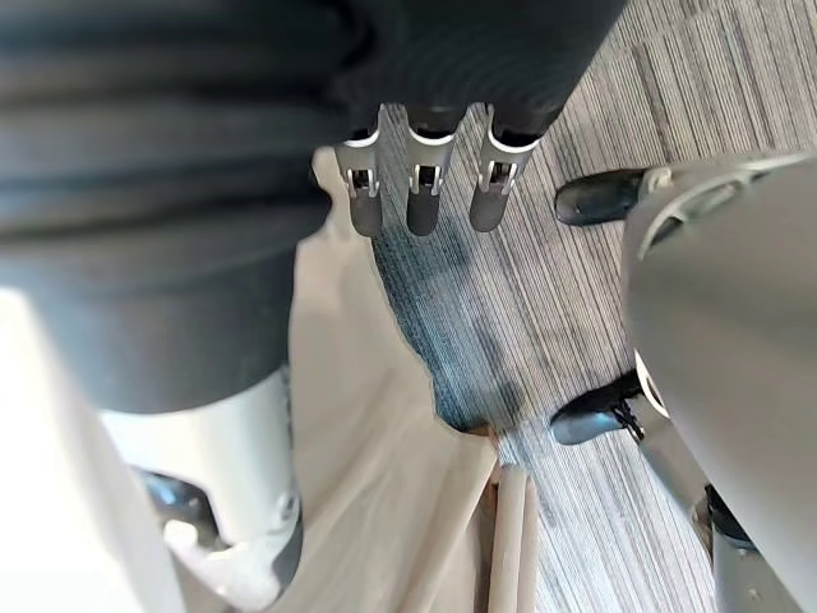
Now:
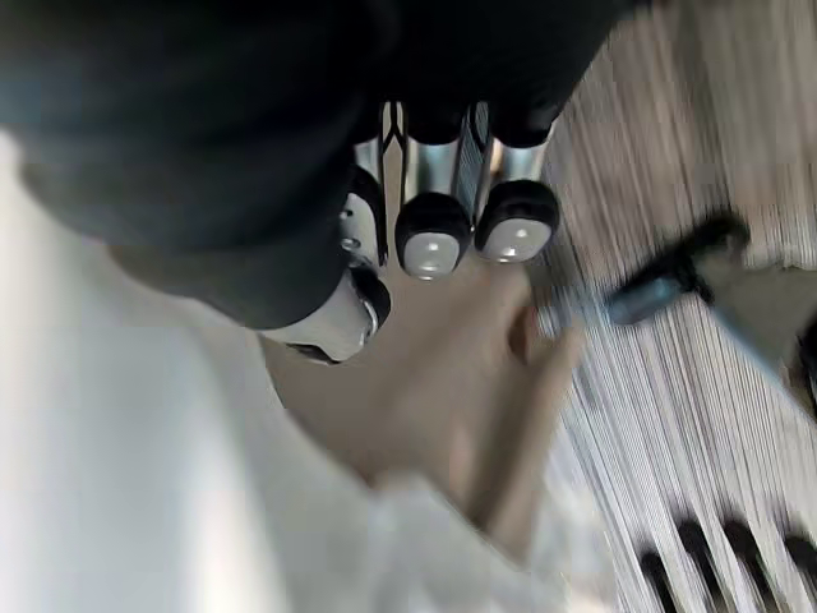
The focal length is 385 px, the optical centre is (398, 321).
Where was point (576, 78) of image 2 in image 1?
on the gripper
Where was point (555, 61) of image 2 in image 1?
on the gripper
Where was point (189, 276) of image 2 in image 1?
on the gripper
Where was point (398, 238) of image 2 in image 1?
on the gripper
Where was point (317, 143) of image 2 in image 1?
on the gripper
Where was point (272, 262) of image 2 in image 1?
on the gripper
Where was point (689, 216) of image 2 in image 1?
[607, 375]
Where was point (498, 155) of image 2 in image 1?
moved
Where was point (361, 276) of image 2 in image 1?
on the gripper
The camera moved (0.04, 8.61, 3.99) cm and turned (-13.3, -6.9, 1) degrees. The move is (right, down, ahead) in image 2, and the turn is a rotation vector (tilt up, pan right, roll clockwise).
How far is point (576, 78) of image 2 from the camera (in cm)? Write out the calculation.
Same point in image 1: it moves with the camera, so can't triangulate
Estimated depth: about 7.4 cm
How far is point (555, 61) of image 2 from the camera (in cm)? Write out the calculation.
Same point in image 1: it moves with the camera, so can't triangulate
Estimated depth: about 7.0 cm
